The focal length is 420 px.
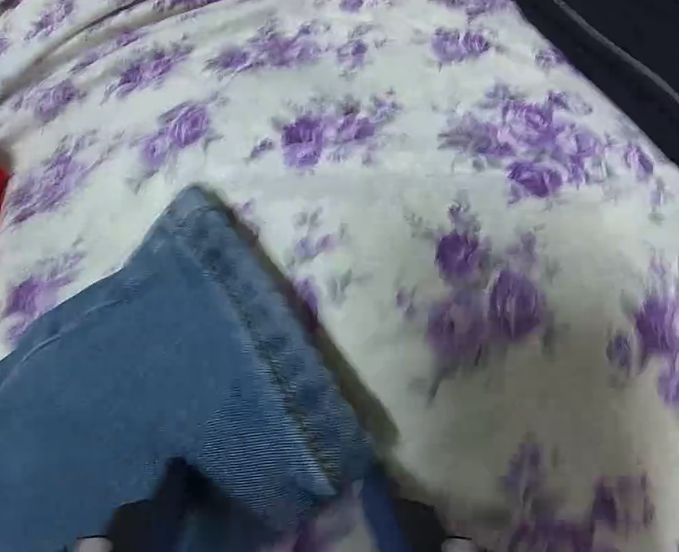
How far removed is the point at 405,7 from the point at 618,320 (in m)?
0.206

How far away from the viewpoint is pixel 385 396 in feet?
0.357

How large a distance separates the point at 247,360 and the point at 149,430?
3.6 cm

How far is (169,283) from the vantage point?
13.1 centimetres

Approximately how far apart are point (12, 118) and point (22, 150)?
52mm

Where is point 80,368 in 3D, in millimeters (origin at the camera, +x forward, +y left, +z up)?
(119, 85, -28)

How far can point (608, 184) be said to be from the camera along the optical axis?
13.0 centimetres

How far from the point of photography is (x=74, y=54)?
0.782 ft

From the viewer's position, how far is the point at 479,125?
0.153m

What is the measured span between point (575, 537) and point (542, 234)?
0.088 m

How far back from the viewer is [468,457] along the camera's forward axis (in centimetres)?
9.7

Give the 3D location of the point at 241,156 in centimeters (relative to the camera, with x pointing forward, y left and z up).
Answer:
(16.4, 3.7, 4.9)

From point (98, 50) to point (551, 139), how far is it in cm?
28.4

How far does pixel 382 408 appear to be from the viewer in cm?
10.7

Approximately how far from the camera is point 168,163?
17.1 cm

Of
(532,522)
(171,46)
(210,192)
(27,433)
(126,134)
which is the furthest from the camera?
(171,46)

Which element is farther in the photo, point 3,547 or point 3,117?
point 3,117

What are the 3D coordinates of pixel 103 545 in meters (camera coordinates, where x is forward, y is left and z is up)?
(0.058, 0.044, -0.049)

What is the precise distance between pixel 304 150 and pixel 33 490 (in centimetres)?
15.6

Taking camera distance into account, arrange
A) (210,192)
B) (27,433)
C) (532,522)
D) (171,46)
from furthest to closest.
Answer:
(171,46) > (210,192) > (27,433) > (532,522)

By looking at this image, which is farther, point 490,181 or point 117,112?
point 117,112

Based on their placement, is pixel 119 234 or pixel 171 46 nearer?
pixel 119 234

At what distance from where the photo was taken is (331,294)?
127mm
